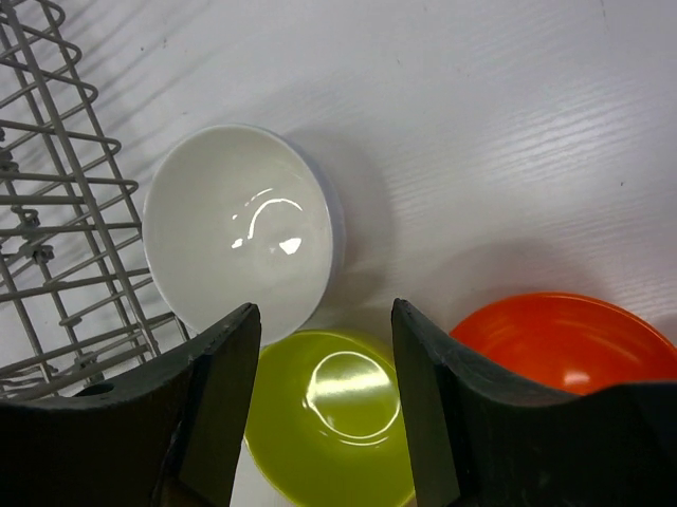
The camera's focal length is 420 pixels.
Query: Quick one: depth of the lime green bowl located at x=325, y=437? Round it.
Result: Somewhere near 28 cm.
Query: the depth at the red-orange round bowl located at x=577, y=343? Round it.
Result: Around 19 cm.
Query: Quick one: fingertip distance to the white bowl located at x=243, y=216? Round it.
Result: That's about 15 cm.
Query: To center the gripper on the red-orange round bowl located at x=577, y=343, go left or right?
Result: Confirmed: right.
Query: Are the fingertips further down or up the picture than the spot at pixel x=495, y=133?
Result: The fingertips are further down in the picture.
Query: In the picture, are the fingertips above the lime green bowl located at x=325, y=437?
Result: Yes.
